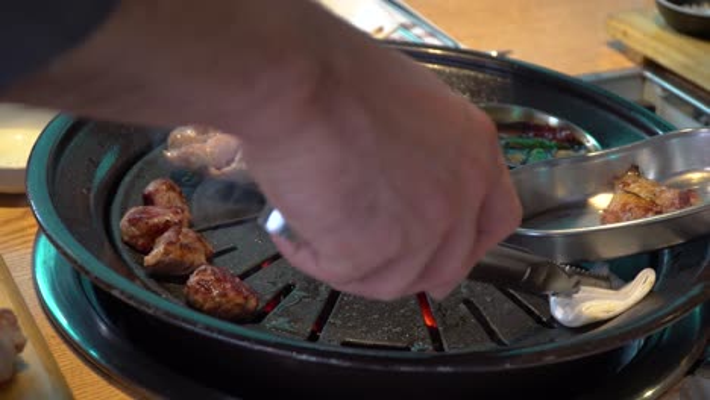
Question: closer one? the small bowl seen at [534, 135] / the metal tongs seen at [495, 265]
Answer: The metal tongs

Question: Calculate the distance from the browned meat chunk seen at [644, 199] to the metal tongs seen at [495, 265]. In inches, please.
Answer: 6.3 inches

